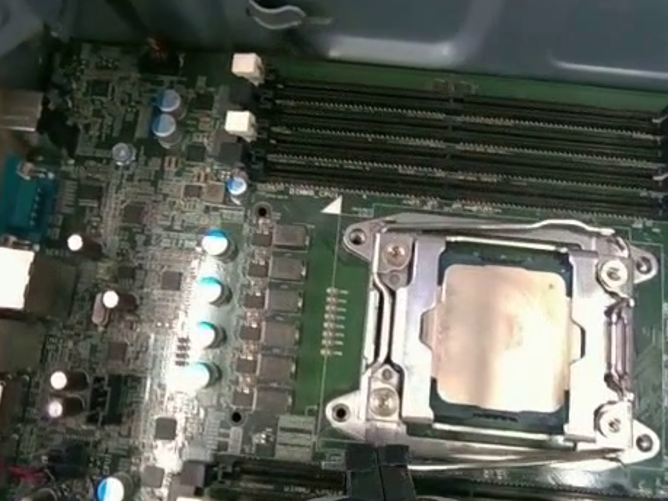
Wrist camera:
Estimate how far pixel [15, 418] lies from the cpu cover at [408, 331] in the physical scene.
Close to 4.8 in.
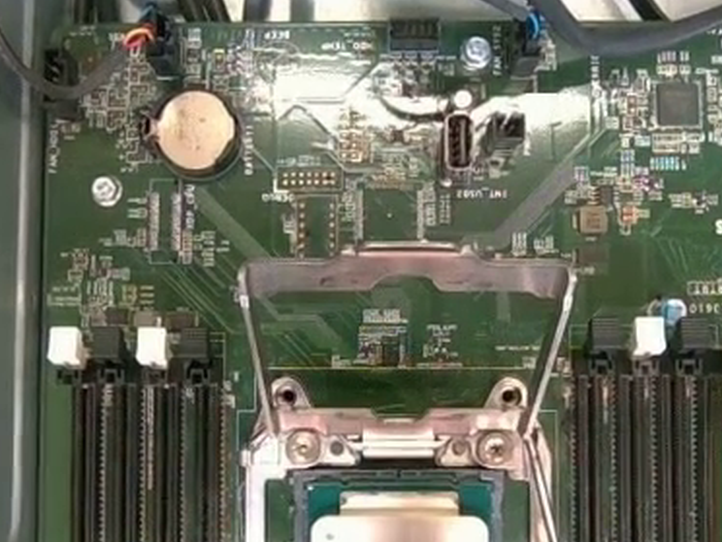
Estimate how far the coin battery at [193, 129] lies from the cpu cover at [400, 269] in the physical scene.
Close to 2.4 in.
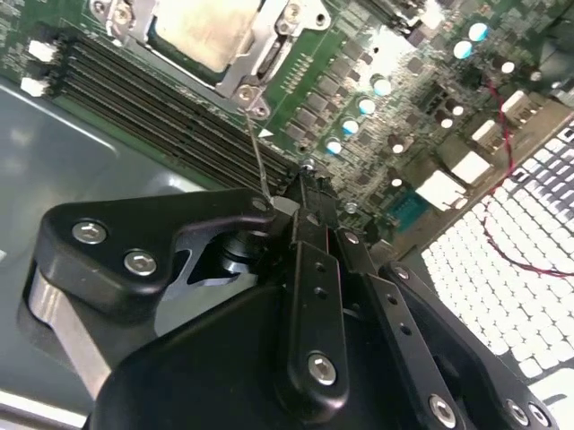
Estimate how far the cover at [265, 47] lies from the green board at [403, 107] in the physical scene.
Close to 3.2 in.
